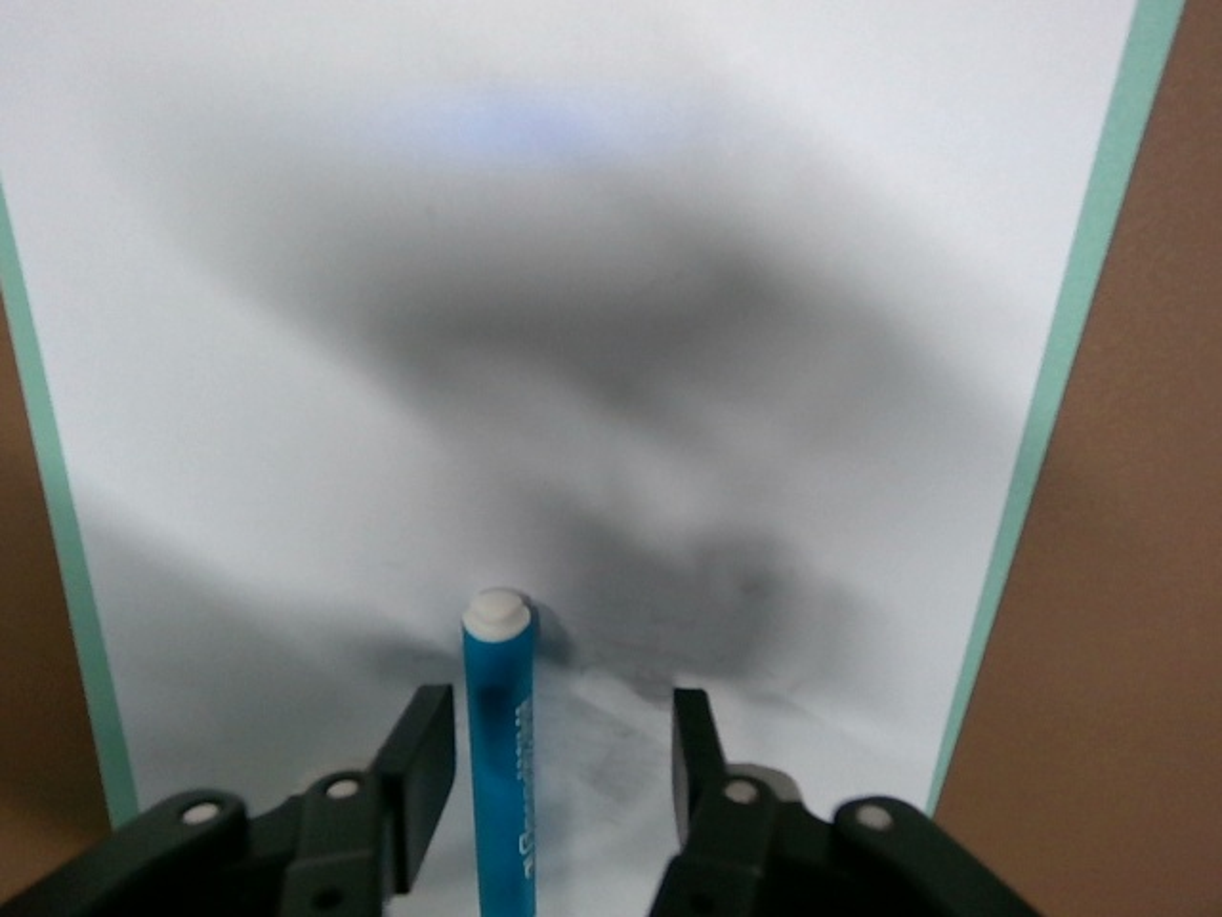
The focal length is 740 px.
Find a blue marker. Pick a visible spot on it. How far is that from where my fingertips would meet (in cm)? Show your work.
Where the fingertips would meet: at (567, 731), depth: about 16.4 cm
Blue marker: at (503, 763), depth: about 17.4 cm
Ahead = object depth - fingertip depth = 17.4 - 16.4 = 1.0 cm
Right of the fingertips: about -1.6 cm
Down from the fingertips: about 1.2 cm
Distance = sqrt(ahead^2 + right^2 + down^2) = sqrt(1.0^2 + (-1.6)^2 + 1.2^2) = 2.2 cm
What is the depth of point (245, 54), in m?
0.138
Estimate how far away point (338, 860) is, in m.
0.095
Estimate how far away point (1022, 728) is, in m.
0.182
